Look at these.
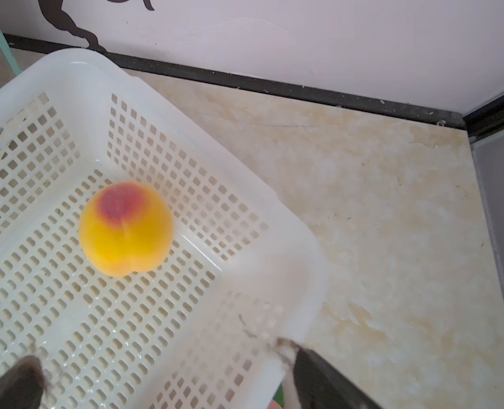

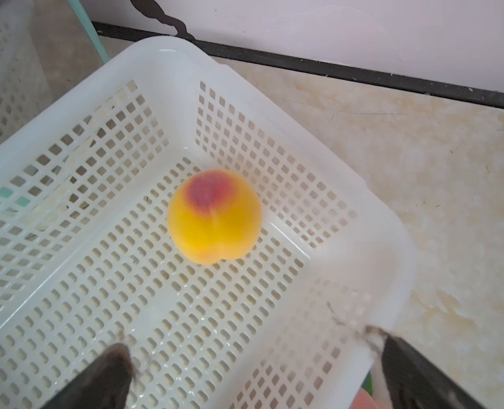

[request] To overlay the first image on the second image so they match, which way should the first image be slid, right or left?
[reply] Right.
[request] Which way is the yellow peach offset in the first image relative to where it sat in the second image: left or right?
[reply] Left.
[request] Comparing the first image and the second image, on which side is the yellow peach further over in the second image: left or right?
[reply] Right.
